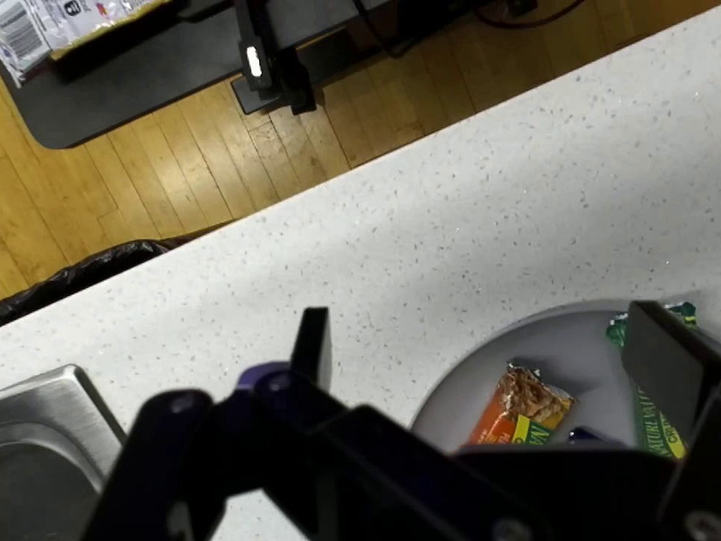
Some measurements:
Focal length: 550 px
Compute the depth of the orange-wrapped bar near (x=519, y=409) in camera coordinates.
[A] 347 millimeters [B] 618 millimeters
A
Compute the depth of the tabletop near (x=565, y=225) in camera coordinates.
[A] 344 millimeters [B] 188 millimeters
A
Not the pixel distance, the real one: how far is the tabletop near (x=565, y=225) from the sink near (x=43, y=402)?
[A] 191 millimeters [B] 384 millimeters
B
Estimate the camera's range to the plate near (x=565, y=338).
[A] 355 millimeters [B] 656 millimeters
A
Farther one, the point at (x=559, y=260) or the point at (x=300, y=43)?
[A] the point at (x=300, y=43) [B] the point at (x=559, y=260)
A
